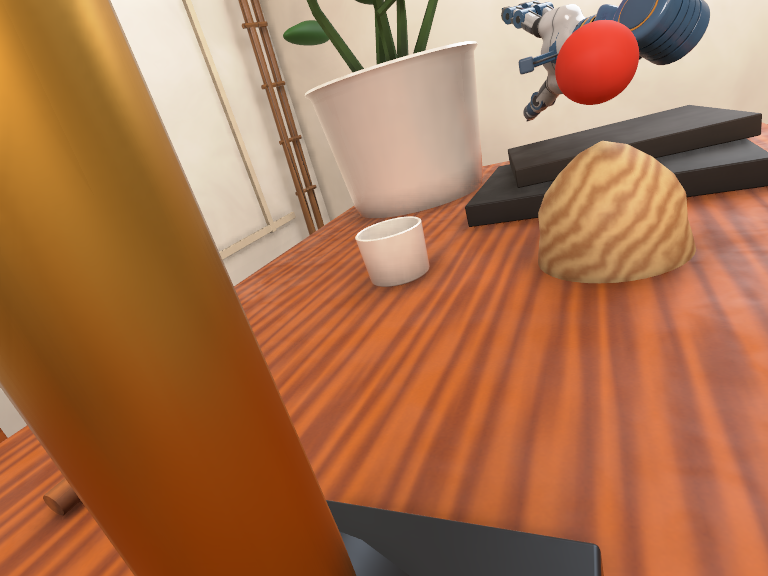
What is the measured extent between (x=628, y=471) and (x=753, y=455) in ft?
0.154

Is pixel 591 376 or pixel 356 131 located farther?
pixel 356 131

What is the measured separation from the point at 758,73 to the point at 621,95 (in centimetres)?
49.3

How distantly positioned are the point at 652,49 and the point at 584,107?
1822 mm

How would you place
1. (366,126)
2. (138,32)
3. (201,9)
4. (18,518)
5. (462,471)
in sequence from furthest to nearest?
(201,9)
(138,32)
(366,126)
(18,518)
(462,471)

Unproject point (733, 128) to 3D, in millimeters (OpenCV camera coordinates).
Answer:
(386, -176, 485)

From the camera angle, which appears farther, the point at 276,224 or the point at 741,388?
the point at 276,224

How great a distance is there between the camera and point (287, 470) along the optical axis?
0.228 feet

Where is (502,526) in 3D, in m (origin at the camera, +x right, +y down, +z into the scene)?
(0.047, 0.096, 0.176)

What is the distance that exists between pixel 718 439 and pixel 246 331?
0.688 ft

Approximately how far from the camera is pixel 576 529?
0.167 meters

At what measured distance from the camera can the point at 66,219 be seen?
4.5 cm

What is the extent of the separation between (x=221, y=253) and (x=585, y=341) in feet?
6.385

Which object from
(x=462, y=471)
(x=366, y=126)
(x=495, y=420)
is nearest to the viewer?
(x=462, y=471)

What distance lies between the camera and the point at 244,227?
217.4 cm

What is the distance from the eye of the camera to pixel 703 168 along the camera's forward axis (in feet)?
1.423

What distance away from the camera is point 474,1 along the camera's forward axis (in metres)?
2.045

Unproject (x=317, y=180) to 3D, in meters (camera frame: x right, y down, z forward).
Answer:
(-0.421, -0.680, 2.778)

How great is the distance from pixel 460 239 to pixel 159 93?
1.792 metres

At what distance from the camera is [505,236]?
19.29 inches

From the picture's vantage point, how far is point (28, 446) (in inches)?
13.45

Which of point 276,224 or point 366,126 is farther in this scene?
point 276,224

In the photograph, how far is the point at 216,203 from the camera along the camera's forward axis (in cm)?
202.6
